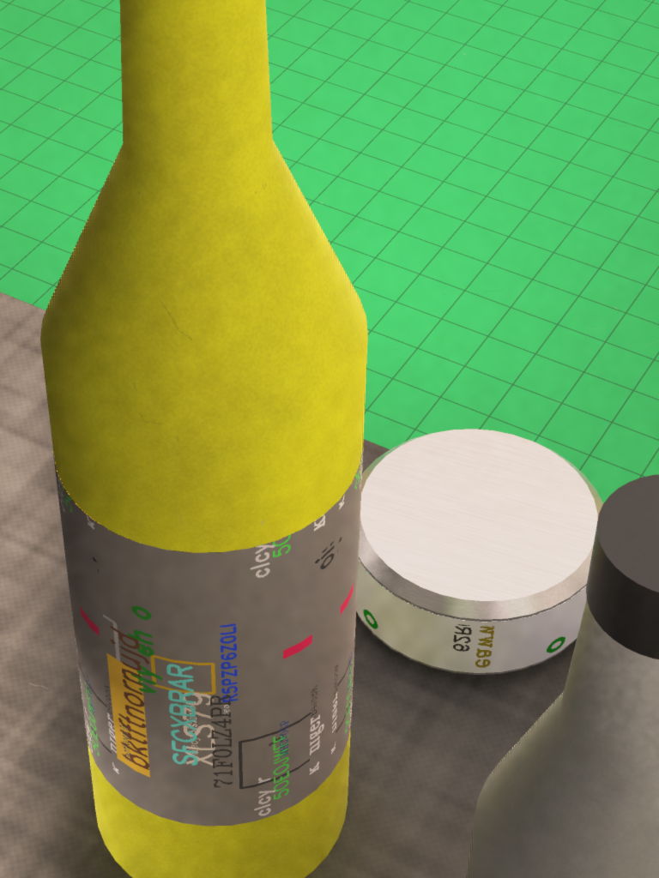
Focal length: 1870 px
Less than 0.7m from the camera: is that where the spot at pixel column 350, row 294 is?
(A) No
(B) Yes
B
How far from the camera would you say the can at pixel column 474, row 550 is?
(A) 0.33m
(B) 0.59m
B
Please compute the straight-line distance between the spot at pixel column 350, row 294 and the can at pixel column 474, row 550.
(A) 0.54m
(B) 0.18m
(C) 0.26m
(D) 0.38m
B
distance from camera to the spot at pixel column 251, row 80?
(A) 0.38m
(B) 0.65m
A
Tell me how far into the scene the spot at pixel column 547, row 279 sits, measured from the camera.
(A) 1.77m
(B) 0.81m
A
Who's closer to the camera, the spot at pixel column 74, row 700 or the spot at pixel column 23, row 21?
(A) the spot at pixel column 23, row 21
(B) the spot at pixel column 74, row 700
B
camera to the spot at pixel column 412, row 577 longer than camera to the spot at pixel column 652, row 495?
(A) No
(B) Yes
B
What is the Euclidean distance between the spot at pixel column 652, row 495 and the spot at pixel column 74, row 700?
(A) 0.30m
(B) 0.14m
A
